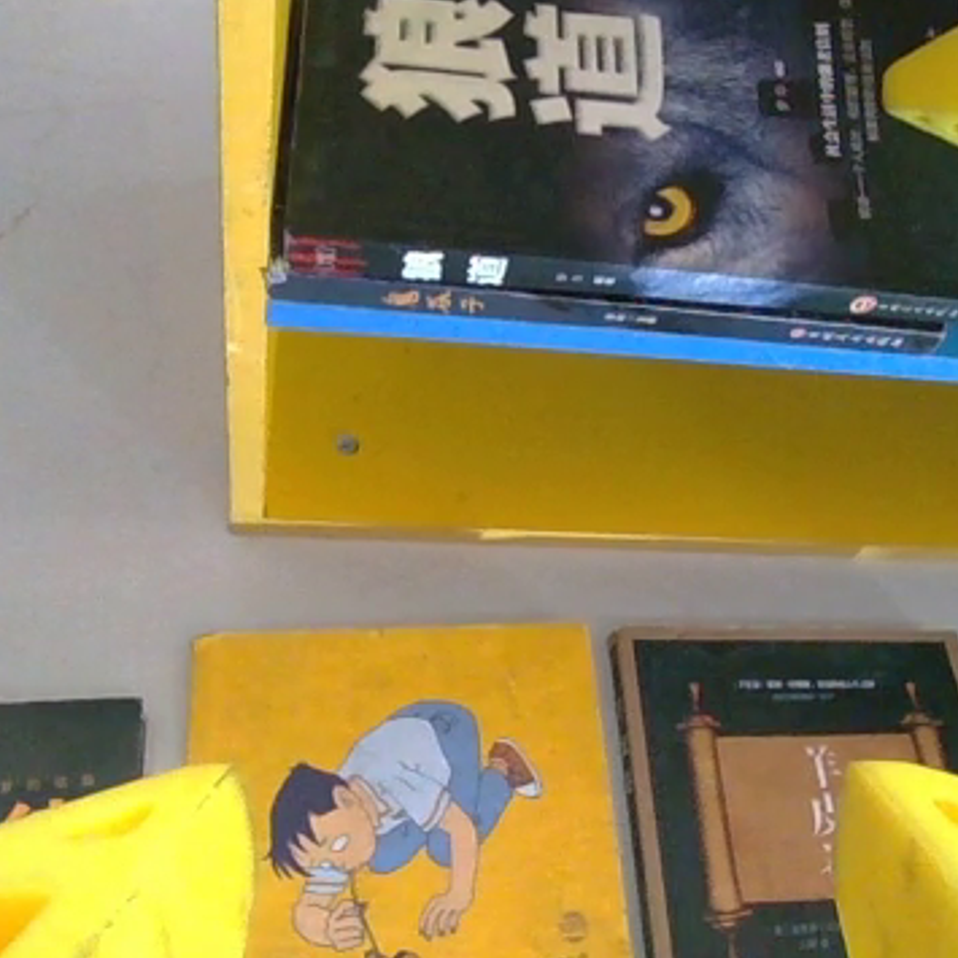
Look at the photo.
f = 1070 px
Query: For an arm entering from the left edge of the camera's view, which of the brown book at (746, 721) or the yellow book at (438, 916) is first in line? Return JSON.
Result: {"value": "the yellow book"}
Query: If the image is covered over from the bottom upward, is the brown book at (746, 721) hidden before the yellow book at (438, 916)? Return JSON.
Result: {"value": "no"}
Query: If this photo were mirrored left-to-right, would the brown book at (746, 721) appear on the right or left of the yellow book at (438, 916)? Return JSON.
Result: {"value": "left"}
